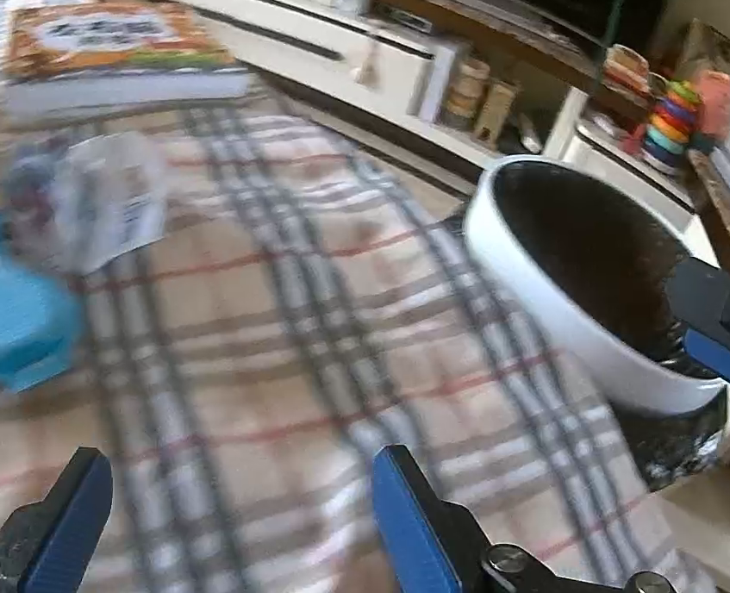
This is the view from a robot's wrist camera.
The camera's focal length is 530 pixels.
farther item, the spot at 518,571 vs the spot at 357,120 ... The spot at 357,120
sensor-to-spot at 658,567 distance ... 17.9 cm
true distance the spot at 87,238 to the spot at 518,571 ... 18.0 cm
